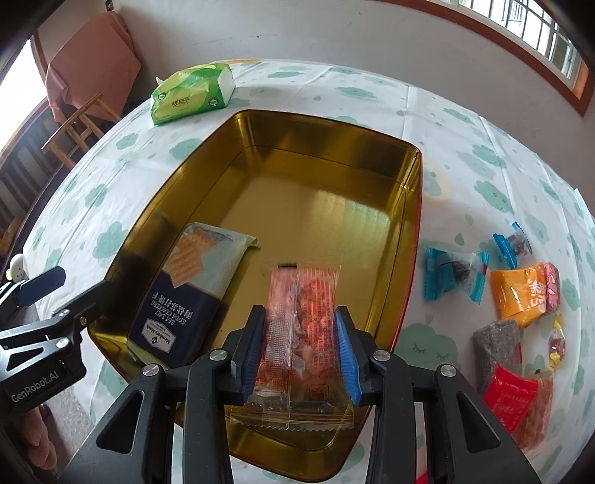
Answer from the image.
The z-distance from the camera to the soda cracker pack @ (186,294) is 14.2cm.
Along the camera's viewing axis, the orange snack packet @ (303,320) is 10.6cm out.
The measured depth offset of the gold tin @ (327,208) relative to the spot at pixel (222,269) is 4.2cm.
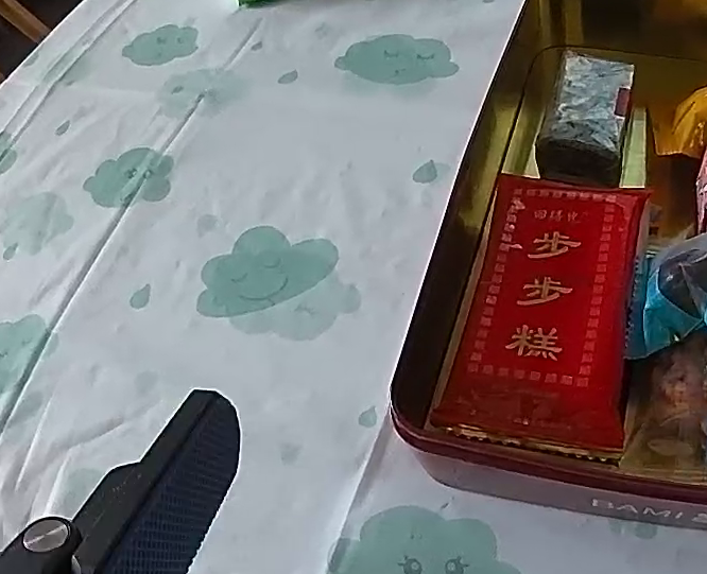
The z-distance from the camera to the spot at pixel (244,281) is 29.6cm.
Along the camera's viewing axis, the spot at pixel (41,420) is 28.6cm out.
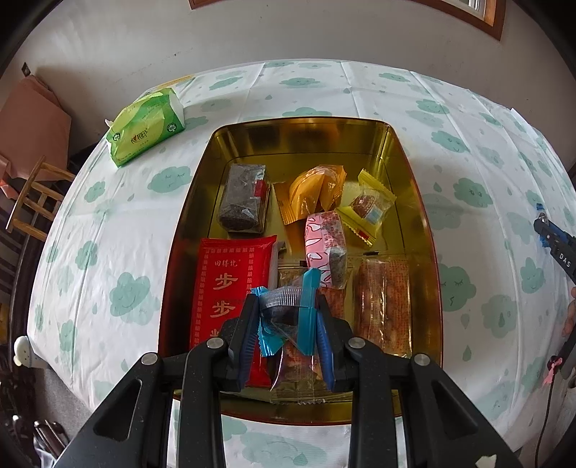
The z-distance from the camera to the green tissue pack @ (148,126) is 25.0cm.
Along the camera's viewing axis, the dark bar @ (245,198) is 17.8cm out.
